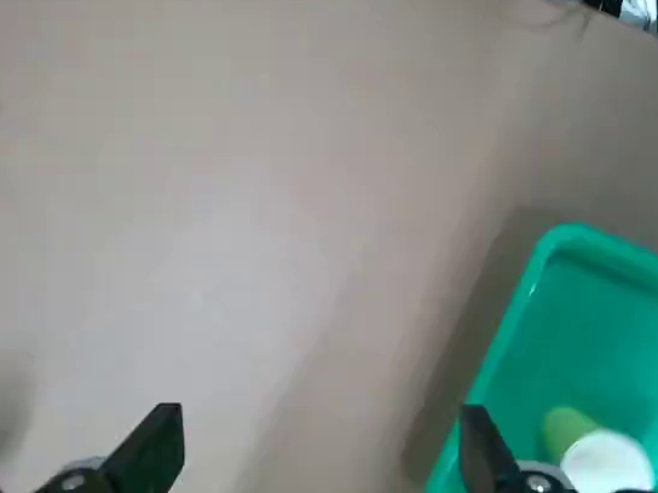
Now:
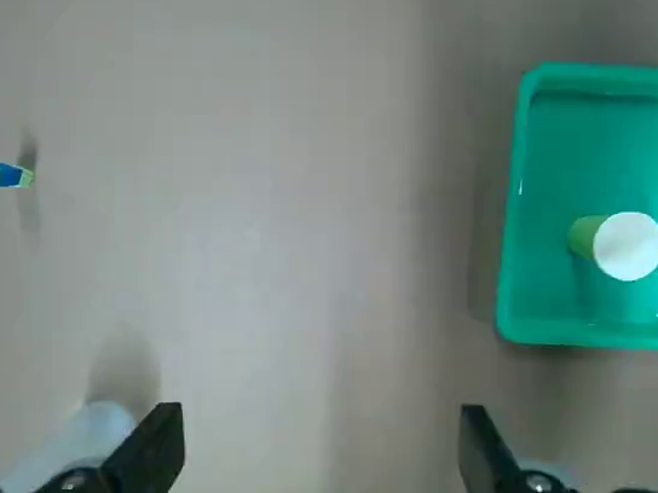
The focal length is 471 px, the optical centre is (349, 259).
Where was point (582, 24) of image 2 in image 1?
[632, 195]
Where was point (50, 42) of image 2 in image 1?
[49, 14]
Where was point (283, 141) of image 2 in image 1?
[259, 205]
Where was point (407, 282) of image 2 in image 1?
[342, 407]
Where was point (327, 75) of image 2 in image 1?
[331, 151]
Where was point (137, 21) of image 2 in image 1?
[149, 23]
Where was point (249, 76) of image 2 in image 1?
[247, 123]
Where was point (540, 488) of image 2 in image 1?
on the gripper
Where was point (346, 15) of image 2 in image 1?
[375, 94]
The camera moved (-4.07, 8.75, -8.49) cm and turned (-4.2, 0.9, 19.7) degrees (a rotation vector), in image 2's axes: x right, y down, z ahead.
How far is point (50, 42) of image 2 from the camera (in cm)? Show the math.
Match in image 1: (49, 14)
Lens distortion: small
Without the rotation = (49, 14) rotated by (4.2, -0.9, -19.7) degrees = (-46, 90)
Disparity in x = -46 - 50 = -96 px
Pixels from centre = -46 - 349 = -395 px
Depth = (focal length * move right - pixels from centre * move ahead) / disparity = (471 * (-4.07) - (-395) * (-8.49)) / (-96) = (-1916.97 - 3353.55) / (-96) = -5270.52 / (-96) = 54.9 cm
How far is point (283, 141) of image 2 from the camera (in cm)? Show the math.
Match in image 1: (259, 205)
Lens distortion: small
Without the rotation = (259, 205) rotated by (4.2, -0.9, -19.7) degrees = (232, 205)
Disparity in y = 205 - 141 = 64 px
Pixels from centre = 205 - 259 = -54 px
Depth = (focal length * move down - pixels from centre * move ahead) / disparity = (471 * 8.75 - (-54) * (-8.49)) / 64 = (4121.25 - 458.46) / 64 = 3662.79 / 64 = 57.2 cm
